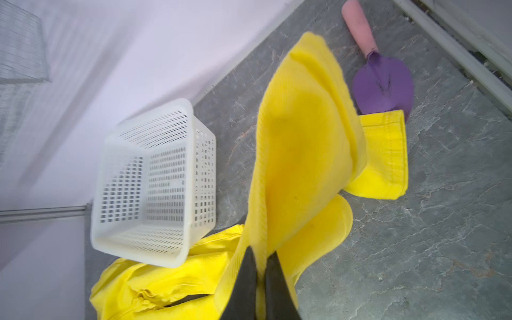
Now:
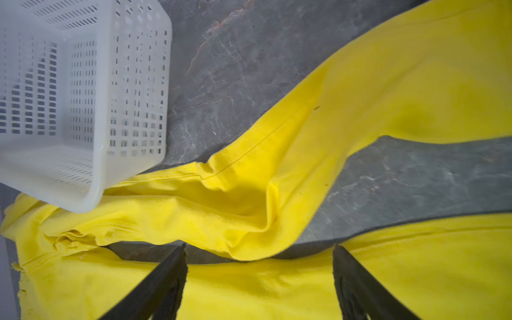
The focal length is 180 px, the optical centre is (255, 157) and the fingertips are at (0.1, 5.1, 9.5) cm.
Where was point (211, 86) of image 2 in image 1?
[242, 171]
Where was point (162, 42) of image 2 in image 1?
[211, 148]
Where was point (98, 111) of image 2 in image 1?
[187, 200]
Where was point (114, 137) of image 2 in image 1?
[196, 215]
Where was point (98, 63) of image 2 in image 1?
[187, 170]
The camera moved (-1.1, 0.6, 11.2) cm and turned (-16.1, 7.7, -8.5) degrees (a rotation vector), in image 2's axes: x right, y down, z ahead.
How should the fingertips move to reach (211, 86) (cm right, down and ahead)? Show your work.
Match in image 1: (242, 171)
Lens distortion: small, but non-square pixels can throw off triangulation
Estimated depth ≈ 23.2 cm
Right of the camera ≈ -5.8 cm
Down from the camera ≈ -8.5 cm
From the fingertips = (right, down, depth) - fingertips = (-5.8, -8.5, 23.2) - (0.1, 5.1, 9.5) = (-5.9, -13.6, 13.7) cm
Between the fingers? no
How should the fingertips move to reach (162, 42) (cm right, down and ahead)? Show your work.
Match in image 1: (211, 148)
Lens distortion: small, but non-square pixels can throw off triangulation
Estimated depth ≈ 23.4 cm
Right of the camera ≈ -12.2 cm
Down from the camera ≈ -13.9 cm
From the fingertips = (right, down, depth) - fingertips = (-12.2, -13.9, 23.4) - (0.1, 5.1, 9.5) = (-12.3, -19.0, 13.9) cm
Between the fingers? no
